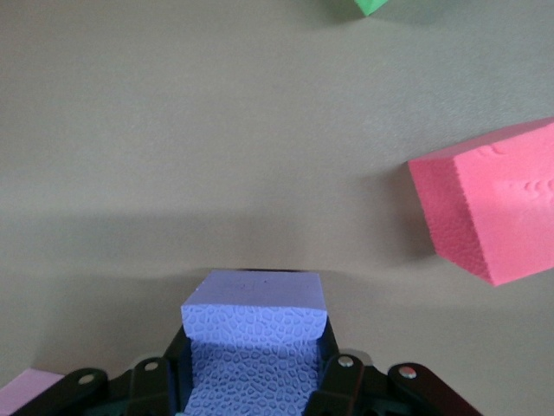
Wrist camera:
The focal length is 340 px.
Camera distance of the purple block at (x=253, y=347)?
Options: 12.3 inches | 3.5 inches | 5.3 inches | 8.1 inches
5.3 inches
Need the farther of the surface at (x=452, y=338) and the surface at (x=207, y=304) from the camera.
Options: the surface at (x=207, y=304) | the surface at (x=452, y=338)
the surface at (x=452, y=338)
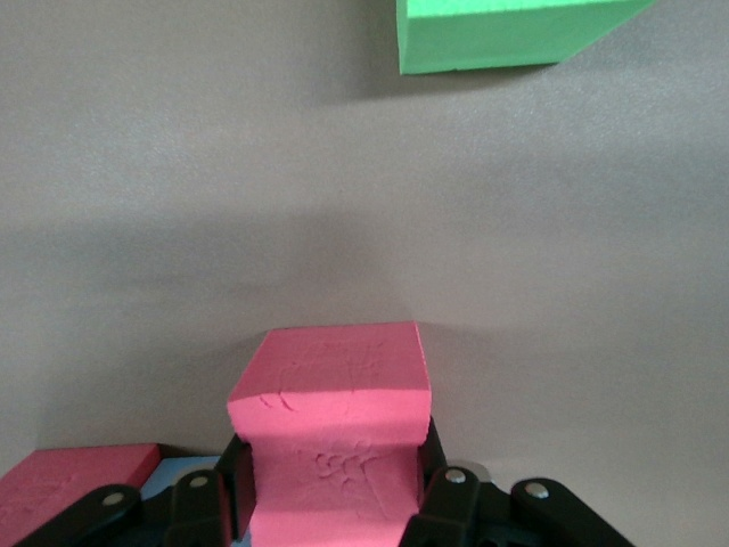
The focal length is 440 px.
Camera distance of the red block at (x=330, y=439)?
Options: 3.6 inches | 5.1 inches
5.1 inches
Need the farther of the surface at (x=530, y=64) and the surface at (x=161, y=323) from the camera.
Options: the surface at (x=530, y=64) | the surface at (x=161, y=323)
the surface at (x=161, y=323)
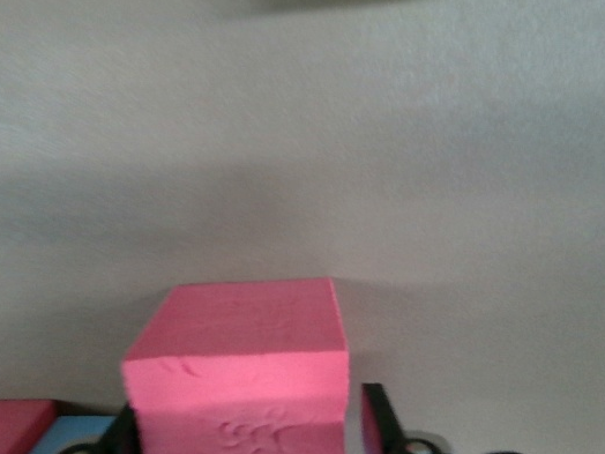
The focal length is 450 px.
Camera distance of the surface at (x=143, y=364)?
Options: 4.6 inches | 7.9 inches
4.6 inches
Need the farther of the surface at (x=270, y=304) and the red block at (x=237, y=364) from the camera.
Options: the red block at (x=237, y=364) | the surface at (x=270, y=304)
the surface at (x=270, y=304)
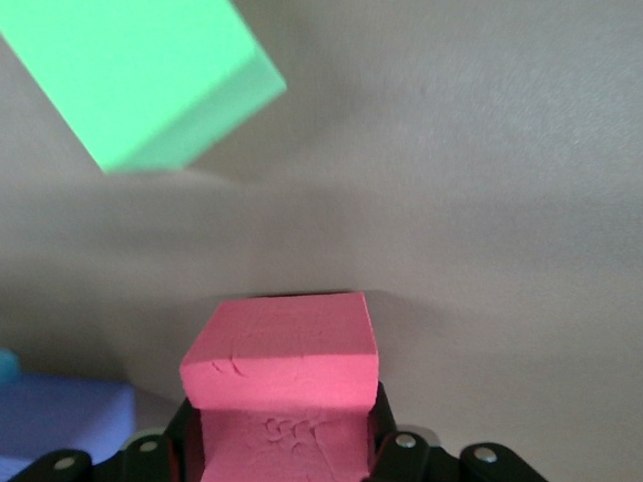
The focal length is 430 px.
Camera distance of the surface at (x=401, y=16)?
Options: 7.0 inches | 13.7 inches | 52.6 inches | 26.8 inches
7.0 inches
Need the farther of the red foam cube at (x=282, y=393) and the surface at (x=43, y=243) from the camera.
Options: the red foam cube at (x=282, y=393) | the surface at (x=43, y=243)
the surface at (x=43, y=243)
